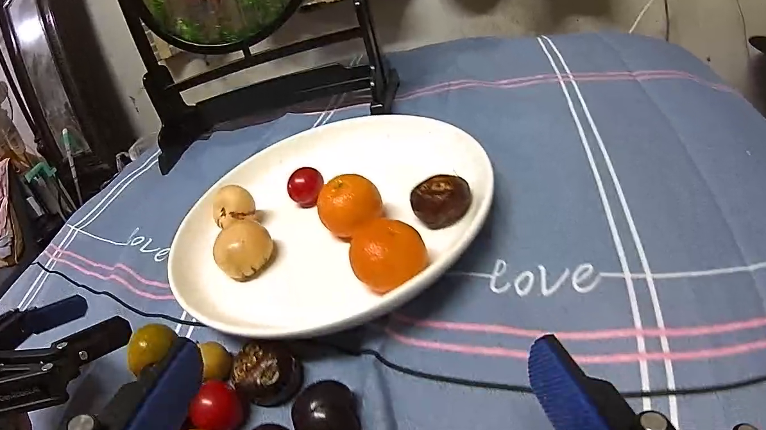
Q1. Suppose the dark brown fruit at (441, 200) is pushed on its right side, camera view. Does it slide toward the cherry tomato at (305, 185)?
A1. yes

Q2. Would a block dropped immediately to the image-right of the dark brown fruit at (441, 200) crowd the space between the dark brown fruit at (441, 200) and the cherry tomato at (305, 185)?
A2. no

